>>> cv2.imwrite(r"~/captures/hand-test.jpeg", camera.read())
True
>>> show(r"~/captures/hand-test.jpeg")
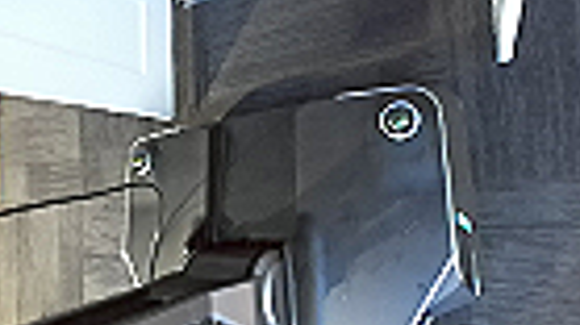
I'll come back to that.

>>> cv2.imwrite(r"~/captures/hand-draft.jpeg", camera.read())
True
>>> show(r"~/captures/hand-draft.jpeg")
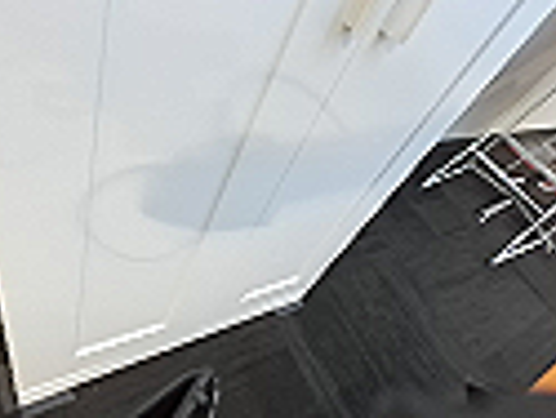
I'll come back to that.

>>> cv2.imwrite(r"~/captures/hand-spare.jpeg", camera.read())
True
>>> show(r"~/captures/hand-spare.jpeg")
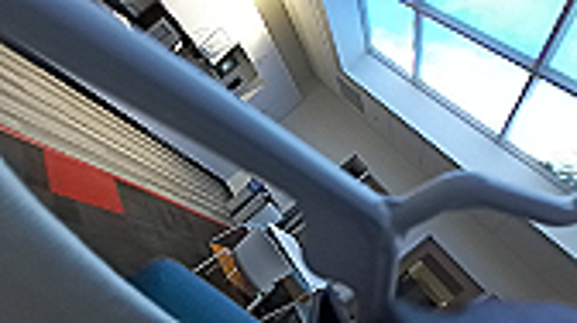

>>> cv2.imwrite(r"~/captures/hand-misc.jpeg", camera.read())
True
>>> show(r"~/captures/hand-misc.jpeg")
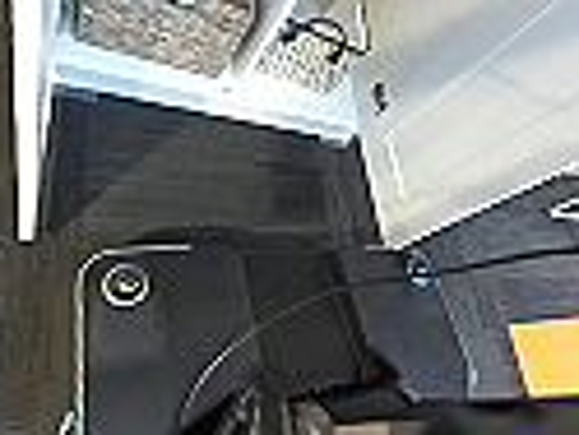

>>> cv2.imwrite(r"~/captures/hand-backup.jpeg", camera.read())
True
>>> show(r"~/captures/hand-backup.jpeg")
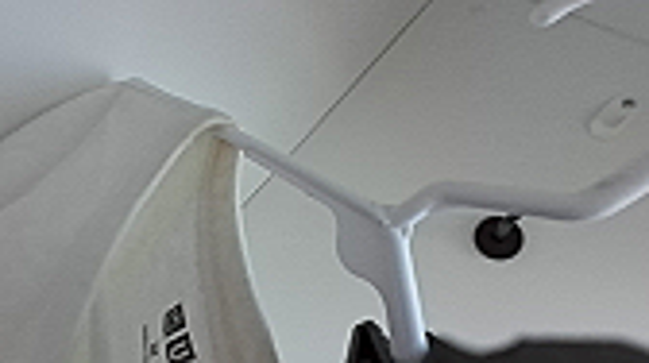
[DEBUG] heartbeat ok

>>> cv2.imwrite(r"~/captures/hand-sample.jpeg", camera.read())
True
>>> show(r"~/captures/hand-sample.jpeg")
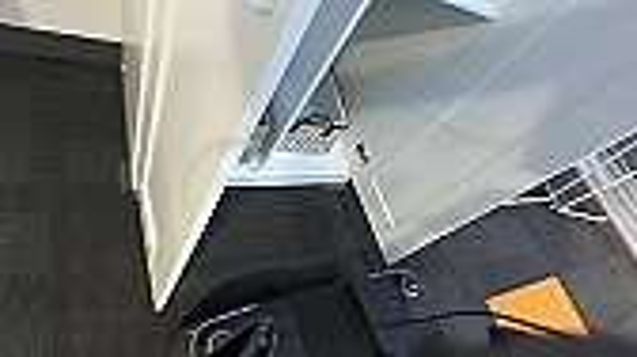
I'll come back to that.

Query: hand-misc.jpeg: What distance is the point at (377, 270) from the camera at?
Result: approximately 77.2cm
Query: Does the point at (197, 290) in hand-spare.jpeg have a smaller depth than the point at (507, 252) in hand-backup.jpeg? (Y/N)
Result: N
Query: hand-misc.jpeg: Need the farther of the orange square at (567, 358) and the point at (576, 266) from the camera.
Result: the point at (576, 266)
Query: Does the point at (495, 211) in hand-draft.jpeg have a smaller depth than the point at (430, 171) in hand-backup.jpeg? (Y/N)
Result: N
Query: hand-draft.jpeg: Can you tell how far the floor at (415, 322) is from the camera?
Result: approximately 142.2cm
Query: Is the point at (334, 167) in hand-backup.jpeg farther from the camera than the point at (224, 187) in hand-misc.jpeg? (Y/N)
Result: N
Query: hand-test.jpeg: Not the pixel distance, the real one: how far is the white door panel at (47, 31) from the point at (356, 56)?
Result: approximately 68.3cm
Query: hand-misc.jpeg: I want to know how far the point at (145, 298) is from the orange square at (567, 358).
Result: approximately 145.9cm
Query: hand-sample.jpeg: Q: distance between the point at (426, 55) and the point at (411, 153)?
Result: approximately 29.8cm
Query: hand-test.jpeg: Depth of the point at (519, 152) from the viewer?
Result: approximately 71.6cm
